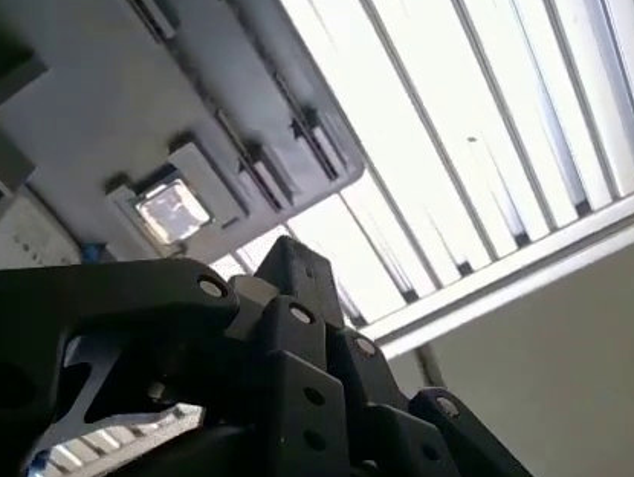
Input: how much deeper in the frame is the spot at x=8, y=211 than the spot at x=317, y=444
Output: 23.2 centimetres
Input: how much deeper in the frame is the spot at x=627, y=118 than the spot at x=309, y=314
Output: 24.1 centimetres
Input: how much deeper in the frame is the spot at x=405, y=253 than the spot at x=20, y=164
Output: 6.9 centimetres
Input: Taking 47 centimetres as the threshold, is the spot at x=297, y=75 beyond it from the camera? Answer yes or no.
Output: no
